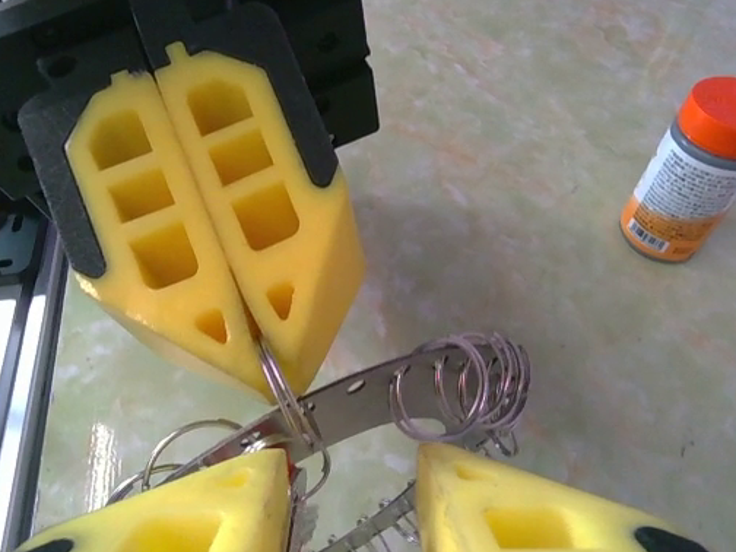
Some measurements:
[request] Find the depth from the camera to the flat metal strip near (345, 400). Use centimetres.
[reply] 11.2 cm
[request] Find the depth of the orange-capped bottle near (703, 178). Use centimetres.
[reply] 32.3 cm
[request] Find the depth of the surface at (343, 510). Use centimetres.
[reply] 28.2 cm
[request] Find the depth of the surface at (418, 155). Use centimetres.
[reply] 43.6 cm
